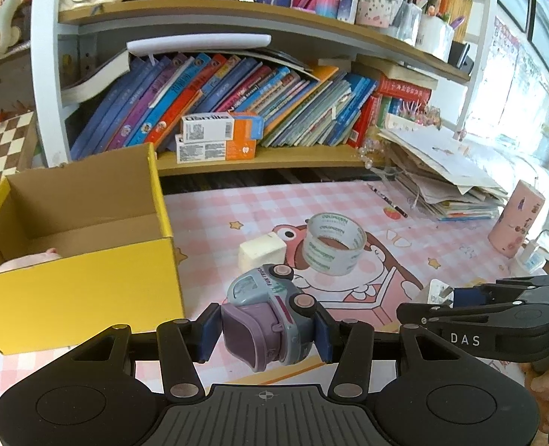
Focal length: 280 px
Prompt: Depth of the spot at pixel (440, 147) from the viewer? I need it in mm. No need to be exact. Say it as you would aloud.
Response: five hundred fifty-seven millimetres

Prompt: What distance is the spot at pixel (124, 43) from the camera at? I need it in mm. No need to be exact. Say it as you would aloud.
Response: four hundred seventy-five millimetres

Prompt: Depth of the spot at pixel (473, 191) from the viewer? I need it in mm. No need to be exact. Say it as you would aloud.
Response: five hundred millimetres

